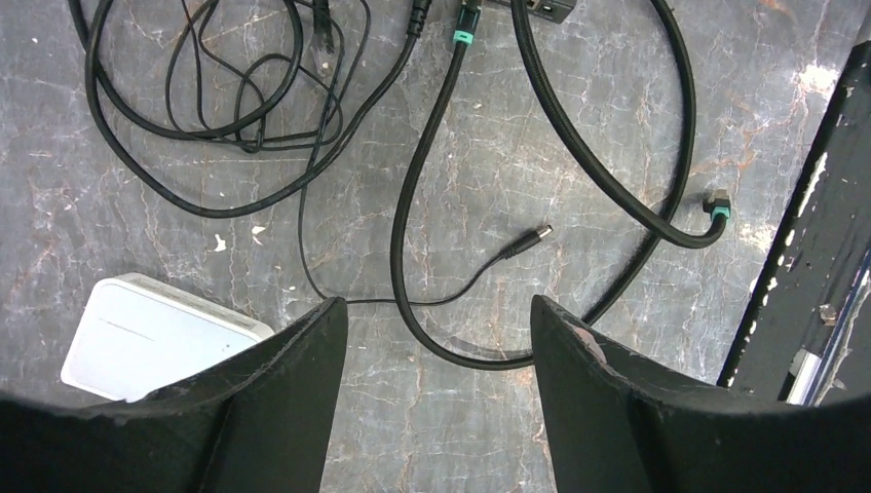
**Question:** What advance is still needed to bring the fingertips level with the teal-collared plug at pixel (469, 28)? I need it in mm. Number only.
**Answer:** 182

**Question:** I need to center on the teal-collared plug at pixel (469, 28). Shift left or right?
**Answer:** right

